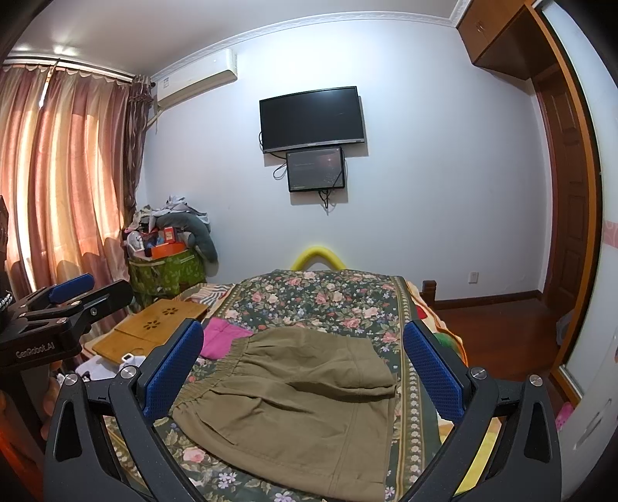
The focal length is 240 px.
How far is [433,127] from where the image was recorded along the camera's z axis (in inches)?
53.40

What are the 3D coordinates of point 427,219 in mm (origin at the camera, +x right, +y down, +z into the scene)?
(906, -265, 1545)

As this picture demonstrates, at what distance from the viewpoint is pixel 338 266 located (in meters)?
1.741

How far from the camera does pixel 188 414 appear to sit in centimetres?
28.8

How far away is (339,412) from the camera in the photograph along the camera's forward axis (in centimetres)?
34.8

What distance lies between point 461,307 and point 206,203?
2.327 m

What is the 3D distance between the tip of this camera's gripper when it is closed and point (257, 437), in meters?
0.254

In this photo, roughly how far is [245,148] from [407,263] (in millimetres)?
1522

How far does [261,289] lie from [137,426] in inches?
38.22

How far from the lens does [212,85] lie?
5.191 feet

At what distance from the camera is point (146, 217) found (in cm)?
179.1

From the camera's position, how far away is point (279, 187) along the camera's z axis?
1.730 metres

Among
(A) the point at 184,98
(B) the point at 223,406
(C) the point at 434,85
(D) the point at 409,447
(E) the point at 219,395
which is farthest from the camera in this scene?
(A) the point at 184,98

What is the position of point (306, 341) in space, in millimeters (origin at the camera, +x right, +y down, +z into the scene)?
(9, 201, 536)

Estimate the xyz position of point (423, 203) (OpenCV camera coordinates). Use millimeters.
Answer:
(869, -375, 1524)

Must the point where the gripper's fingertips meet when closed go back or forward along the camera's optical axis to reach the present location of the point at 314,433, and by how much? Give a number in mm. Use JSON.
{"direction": "forward", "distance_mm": 154}

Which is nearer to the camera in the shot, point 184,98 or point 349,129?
point 349,129

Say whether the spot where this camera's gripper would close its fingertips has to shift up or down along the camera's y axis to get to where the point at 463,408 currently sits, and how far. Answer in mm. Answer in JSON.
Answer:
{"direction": "down", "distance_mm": 17}

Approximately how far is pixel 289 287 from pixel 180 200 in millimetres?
1451

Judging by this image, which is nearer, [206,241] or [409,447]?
[409,447]

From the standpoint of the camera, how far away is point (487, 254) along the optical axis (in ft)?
4.874

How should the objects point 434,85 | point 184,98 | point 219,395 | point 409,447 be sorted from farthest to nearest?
point 184,98, point 434,85, point 219,395, point 409,447

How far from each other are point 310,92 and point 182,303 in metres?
1.592

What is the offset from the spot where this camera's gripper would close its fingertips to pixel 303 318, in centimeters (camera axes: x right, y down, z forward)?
(0.1, 19.2, 72.5)

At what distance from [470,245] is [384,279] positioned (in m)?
1.121

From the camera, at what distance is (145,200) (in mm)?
2021

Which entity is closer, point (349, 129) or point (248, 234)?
point (349, 129)
